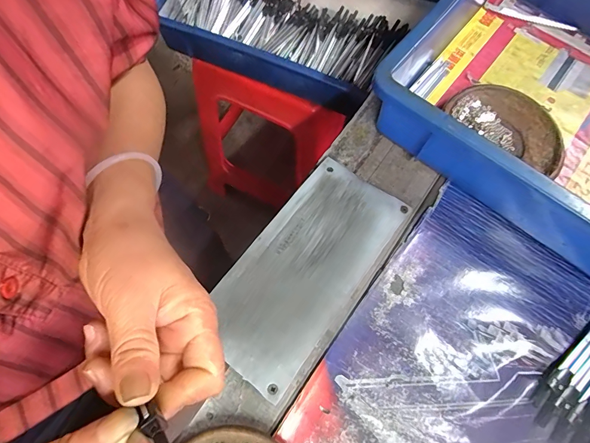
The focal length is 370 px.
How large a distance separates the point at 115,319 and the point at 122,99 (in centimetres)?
18.9

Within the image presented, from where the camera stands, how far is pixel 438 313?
0.31 m

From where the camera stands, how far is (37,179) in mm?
202

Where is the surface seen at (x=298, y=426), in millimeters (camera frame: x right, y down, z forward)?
(3, 157, 281)

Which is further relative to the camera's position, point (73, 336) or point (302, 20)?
point (302, 20)

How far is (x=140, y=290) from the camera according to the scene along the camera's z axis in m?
0.20

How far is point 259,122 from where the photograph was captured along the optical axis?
3.573 ft

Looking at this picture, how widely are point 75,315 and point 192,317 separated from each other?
0.454 ft

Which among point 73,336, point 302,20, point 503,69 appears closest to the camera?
point 73,336

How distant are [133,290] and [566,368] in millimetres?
327

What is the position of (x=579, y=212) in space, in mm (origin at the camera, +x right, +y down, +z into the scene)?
(205, -6, 263)

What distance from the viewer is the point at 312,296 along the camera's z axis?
1.003 ft

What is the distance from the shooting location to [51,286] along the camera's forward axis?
0.861 ft

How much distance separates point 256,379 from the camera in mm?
283

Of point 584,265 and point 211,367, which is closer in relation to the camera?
point 211,367

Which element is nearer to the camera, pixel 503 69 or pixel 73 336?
pixel 73 336

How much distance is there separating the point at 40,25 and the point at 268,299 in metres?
0.23

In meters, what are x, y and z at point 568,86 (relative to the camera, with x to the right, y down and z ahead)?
(0.289, -0.142, 0.386)

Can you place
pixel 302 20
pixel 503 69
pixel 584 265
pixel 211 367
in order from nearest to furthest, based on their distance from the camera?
pixel 211 367, pixel 584 265, pixel 503 69, pixel 302 20

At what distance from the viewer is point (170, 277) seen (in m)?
0.21

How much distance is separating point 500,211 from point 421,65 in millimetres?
171

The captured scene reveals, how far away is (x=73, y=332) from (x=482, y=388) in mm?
324

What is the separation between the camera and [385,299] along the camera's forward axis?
31.4 centimetres
